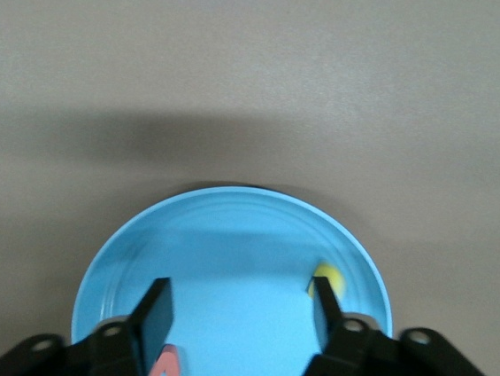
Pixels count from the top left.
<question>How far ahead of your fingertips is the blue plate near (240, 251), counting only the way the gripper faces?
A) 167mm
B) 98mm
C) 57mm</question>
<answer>C)</answer>
